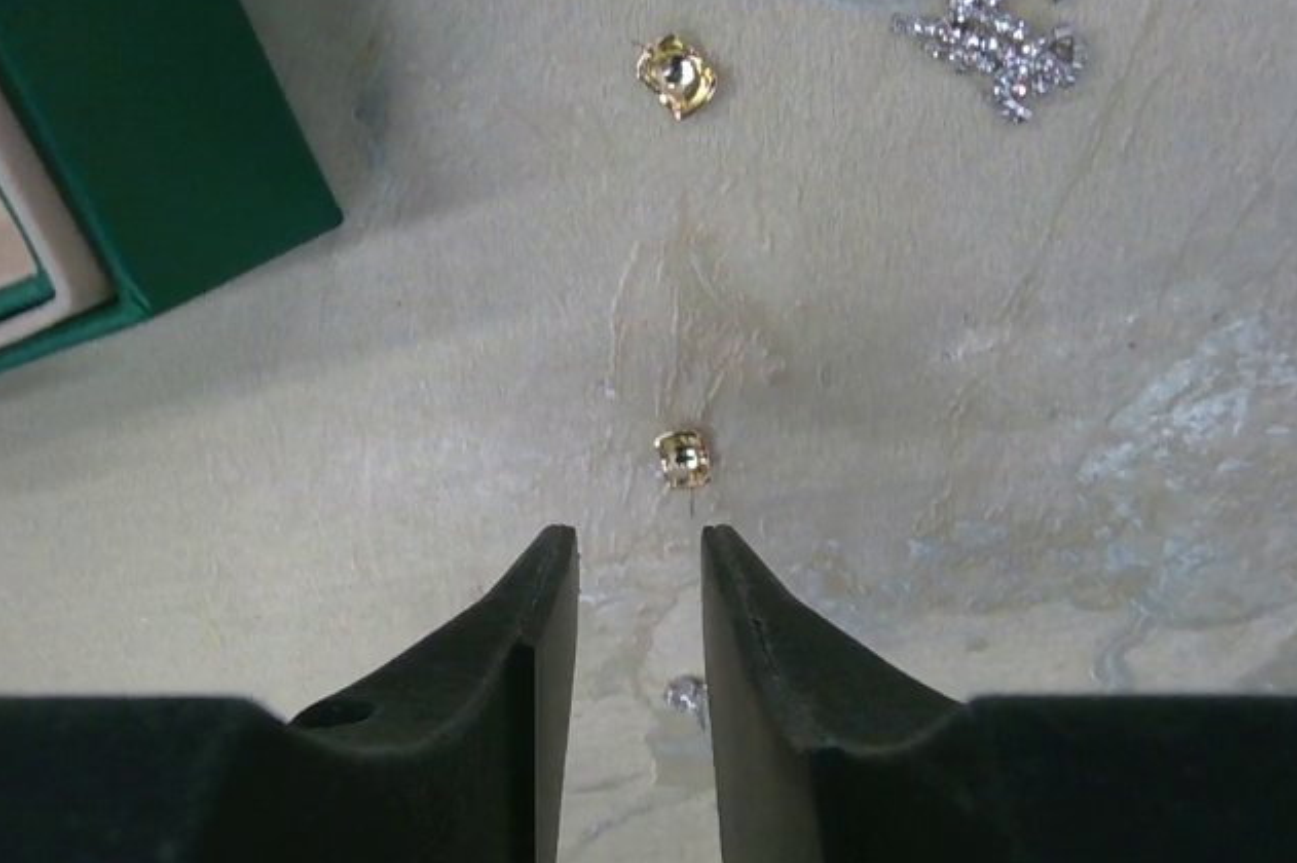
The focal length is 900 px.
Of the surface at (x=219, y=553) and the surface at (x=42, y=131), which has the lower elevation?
surface at (x=219, y=553)
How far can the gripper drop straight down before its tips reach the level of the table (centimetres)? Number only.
3.2
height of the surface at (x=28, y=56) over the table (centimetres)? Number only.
5.3
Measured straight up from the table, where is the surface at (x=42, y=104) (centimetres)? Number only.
5.7
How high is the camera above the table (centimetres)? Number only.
15.9
